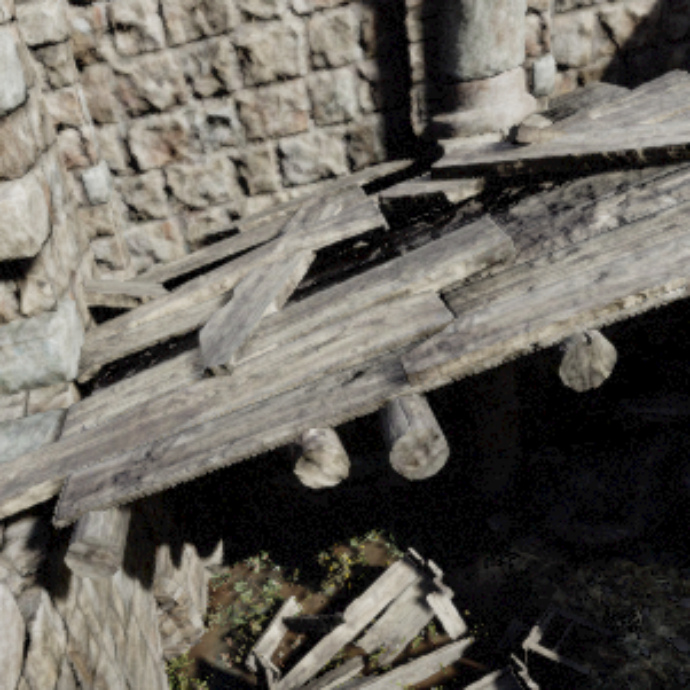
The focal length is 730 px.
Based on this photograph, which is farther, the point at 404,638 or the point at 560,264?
the point at 404,638

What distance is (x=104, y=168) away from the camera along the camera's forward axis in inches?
282

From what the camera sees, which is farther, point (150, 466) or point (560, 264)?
point (560, 264)

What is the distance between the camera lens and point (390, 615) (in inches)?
308

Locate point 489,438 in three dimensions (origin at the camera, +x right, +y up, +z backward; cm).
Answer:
(167, -115, -855)

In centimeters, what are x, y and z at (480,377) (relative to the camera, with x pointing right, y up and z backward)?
(149, -41, -827)

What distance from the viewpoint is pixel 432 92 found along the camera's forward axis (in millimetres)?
7252

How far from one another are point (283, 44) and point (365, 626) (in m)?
6.01

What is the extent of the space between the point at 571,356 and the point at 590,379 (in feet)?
0.57

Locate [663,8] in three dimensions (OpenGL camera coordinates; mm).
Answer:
(2941, 3043, -7543)

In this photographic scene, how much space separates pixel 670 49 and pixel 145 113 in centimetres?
504

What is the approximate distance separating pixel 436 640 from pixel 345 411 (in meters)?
4.69

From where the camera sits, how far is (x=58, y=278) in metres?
6.02

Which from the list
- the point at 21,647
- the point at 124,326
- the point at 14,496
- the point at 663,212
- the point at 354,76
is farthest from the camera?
the point at 354,76

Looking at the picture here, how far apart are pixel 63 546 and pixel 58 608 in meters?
0.46

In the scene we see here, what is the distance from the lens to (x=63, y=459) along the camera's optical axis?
448 cm

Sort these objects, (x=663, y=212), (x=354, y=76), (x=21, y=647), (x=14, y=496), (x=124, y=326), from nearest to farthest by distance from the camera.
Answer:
(x=21, y=647) → (x=14, y=496) → (x=663, y=212) → (x=124, y=326) → (x=354, y=76)

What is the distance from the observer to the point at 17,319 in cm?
576

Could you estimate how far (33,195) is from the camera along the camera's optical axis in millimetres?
5634

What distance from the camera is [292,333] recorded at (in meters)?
4.75

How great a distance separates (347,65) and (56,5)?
8.45 feet

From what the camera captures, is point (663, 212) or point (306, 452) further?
point (663, 212)

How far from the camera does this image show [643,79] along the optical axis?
7.77m
